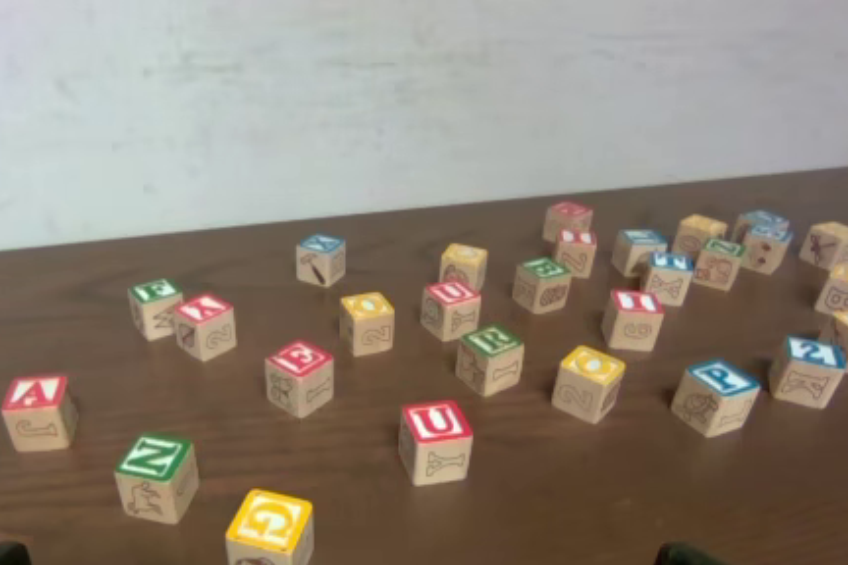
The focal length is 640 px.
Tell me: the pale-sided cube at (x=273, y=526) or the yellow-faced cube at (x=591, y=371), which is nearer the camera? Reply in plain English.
The pale-sided cube, I think.

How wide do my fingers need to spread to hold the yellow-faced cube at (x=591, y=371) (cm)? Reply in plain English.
Close to 3.6 cm.

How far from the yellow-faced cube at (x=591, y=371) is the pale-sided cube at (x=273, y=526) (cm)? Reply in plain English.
I'd say 20.7 cm.

